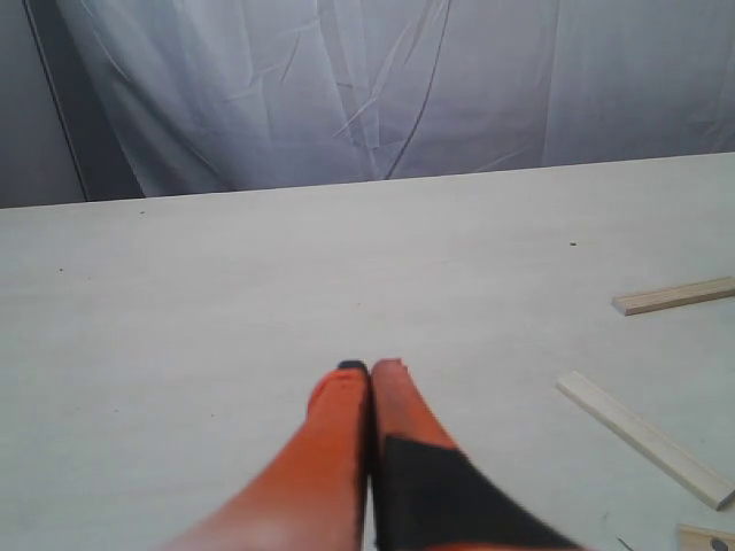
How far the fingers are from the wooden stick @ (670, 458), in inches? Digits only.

11.2

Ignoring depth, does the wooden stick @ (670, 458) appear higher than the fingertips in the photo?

no

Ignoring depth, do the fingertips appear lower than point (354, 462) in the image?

no

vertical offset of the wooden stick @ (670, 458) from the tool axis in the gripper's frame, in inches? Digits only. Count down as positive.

6.1

